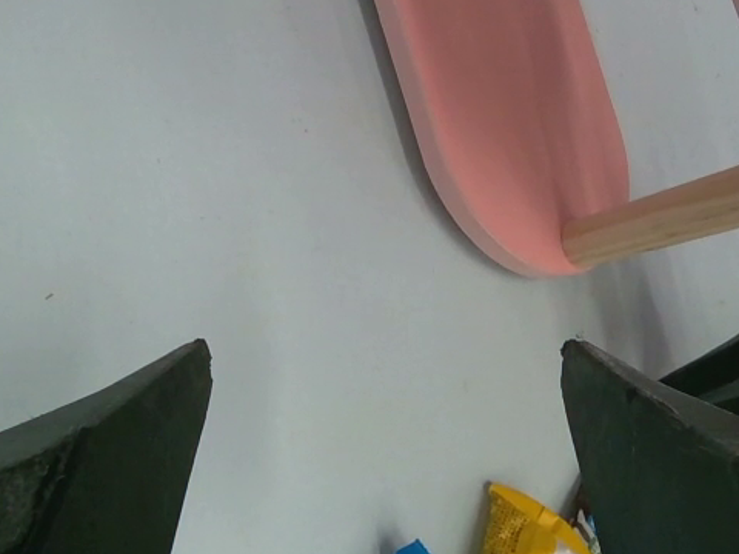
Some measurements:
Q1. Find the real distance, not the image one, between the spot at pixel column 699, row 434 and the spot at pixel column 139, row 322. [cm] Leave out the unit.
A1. 21.3

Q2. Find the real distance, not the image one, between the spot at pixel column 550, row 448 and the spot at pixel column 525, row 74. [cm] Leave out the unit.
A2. 23.1

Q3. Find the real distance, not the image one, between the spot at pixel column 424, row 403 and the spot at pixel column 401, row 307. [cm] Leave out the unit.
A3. 5.2

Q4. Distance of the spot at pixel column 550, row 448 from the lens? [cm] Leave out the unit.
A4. 35.9

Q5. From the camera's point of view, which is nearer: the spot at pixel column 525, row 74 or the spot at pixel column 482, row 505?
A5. spot at pixel column 482, row 505

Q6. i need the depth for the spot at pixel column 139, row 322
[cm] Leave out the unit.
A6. 24.5

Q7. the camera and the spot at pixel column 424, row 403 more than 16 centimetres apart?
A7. yes

